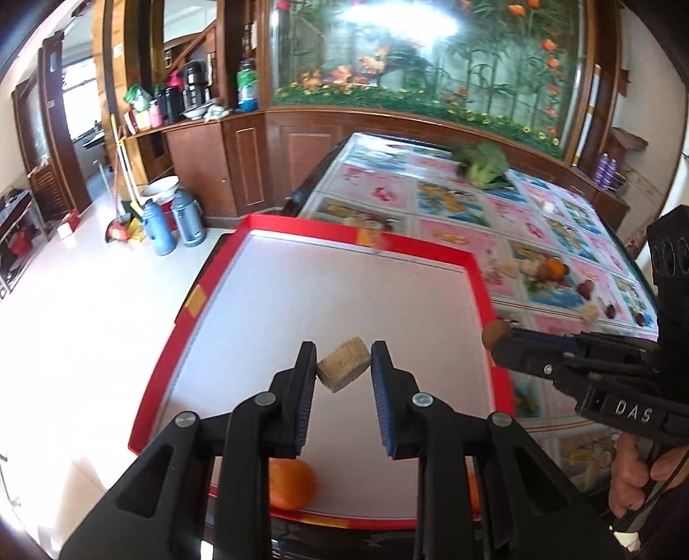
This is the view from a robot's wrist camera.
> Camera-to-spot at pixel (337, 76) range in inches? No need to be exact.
roughly 40 in
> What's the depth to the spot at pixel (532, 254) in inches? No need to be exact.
roughly 13 in
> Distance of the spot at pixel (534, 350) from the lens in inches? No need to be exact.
roughly 4 in
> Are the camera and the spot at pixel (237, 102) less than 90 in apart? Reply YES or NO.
YES
